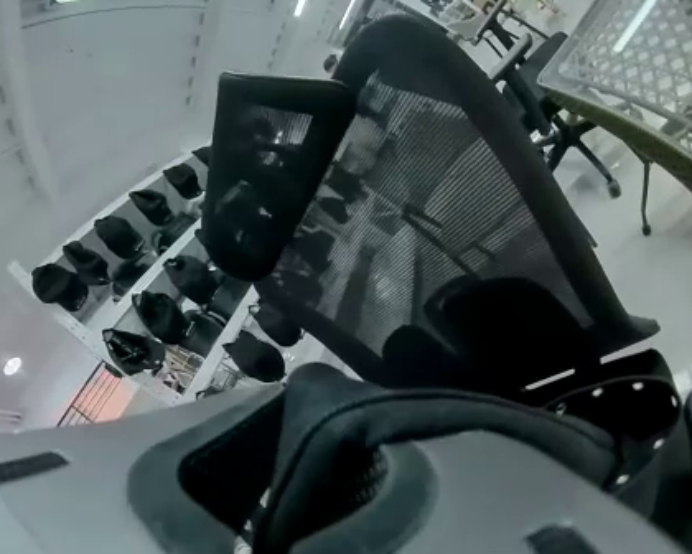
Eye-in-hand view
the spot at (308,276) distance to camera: 0.45 meters
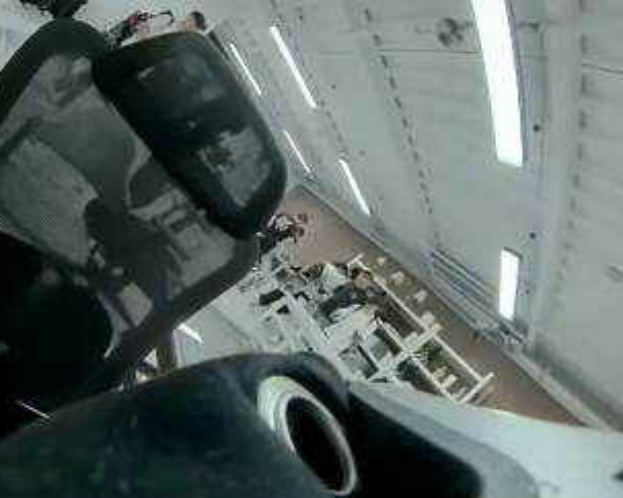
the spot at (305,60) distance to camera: 4.37 meters
